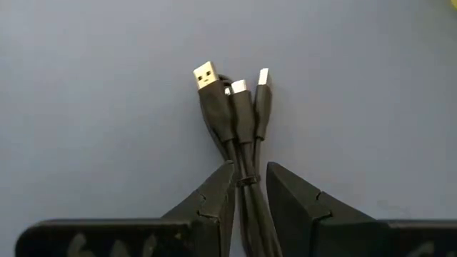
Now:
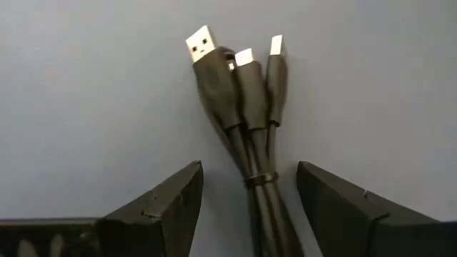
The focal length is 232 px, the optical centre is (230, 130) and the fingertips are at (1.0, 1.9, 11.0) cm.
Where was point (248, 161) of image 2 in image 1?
[239, 166]
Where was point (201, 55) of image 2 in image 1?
[205, 83]
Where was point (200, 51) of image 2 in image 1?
[204, 80]
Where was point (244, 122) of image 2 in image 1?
[236, 137]
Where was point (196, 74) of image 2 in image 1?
[200, 97]
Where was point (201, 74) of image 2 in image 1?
[204, 98]
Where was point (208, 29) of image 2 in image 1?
[211, 64]
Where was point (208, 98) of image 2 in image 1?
[209, 117]
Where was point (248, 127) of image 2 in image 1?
[240, 141]
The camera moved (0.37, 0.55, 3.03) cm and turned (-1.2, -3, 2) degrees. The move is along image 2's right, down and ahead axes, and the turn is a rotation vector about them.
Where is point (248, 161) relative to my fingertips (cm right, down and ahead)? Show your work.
Match in image 1: (239, 166)
Lens distortion: small
Without the rotation = (239, 166) rotated by (1.2, 3, -2) degrees = (252, 161)
Parallax in x = 252 − 248 = 4 px, too small to triangulate
Depth ≈ 9.7 cm
Right of the camera = (x − centre x) × depth ÷ focal length = (248 − 230) × 9.7 ÷ 232 = 0.8 cm
Down from the camera = (y − centre y) × depth ÷ focal length = (161 − 130) × 9.7 ÷ 232 = 1.3 cm
From the fingertips = (right, down, depth) − fingertips = (0.8, 1.3, 9.7) − (1.0, 1.9, 11.0) = (-0.2, -0.6, -1.3) cm
Would closing now pinch that exact spot? maybe
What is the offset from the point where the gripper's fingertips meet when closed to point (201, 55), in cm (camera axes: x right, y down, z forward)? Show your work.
Match in image 1: (205, 83)
Lens distortion: small
Without the rotation = (205, 83) rotated by (1.2, 3, -2) degrees = (215, 79)
Parallax in y = 79 − 55 = 24 px
Pixels from centre = 79 − 130 = -51 px
Depth = (focal length × move down − pixels from centre × move ahead) ÷ parallax = (232 × 0.55 − (-51) × 3.03) ÷ 24 = (127.6 − (-154.53)) ÷ 24 = 282.13 ÷ 24 = 11.8 cm
Right of the camera = (x − centre x) × depth ÷ focal length = (201 − 230) × 11.8 ÷ 232 = -1.5 cm
Down from the camera = (y − centre y) × depth ÷ focal length = (55 − 130) × 11.8 ÷ 232 = -3.8 cm
From the fingertips = (right, down, depth) − fingertips = (-1.5, -3.8, 11.8) − (1.0, 1.9, 11.0) = (-2.5, -5.7, 0.8) cm
Would closing now pinch that exact spot? no
